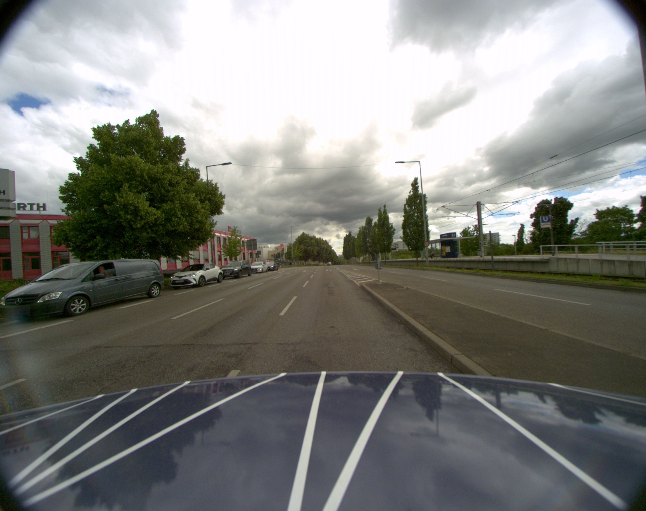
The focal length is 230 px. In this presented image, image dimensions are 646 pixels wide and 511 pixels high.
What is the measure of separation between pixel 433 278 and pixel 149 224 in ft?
58.5

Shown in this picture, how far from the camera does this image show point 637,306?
6.29 meters

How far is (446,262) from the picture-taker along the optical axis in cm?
2968

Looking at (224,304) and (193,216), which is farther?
(193,216)

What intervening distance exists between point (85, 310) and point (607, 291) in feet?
60.0

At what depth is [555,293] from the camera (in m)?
8.55

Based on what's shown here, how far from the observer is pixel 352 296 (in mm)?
9447

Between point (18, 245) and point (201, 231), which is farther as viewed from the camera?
point (18, 245)

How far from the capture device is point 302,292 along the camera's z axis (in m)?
11.0

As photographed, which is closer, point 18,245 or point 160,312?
point 160,312

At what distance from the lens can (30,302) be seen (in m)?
6.70

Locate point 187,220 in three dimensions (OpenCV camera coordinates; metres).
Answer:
(-8.93, -2.43, 14.80)

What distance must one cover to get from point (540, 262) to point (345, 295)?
1683cm

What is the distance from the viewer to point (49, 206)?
26655 millimetres

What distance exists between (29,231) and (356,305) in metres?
39.1

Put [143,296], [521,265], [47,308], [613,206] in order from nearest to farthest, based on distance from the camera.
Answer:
[47,308]
[143,296]
[521,265]
[613,206]

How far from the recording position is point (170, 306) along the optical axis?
8.74 m

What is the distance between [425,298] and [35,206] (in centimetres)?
4085

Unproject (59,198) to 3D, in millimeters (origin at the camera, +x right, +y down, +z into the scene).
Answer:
(-17187, -3831, 14712)

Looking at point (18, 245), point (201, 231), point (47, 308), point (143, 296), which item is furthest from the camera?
point (18, 245)

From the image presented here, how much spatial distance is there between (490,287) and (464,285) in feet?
3.36

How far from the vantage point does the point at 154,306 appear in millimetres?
8949

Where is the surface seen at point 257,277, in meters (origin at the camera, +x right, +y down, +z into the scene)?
(-6.38, 1.86, 21.77)
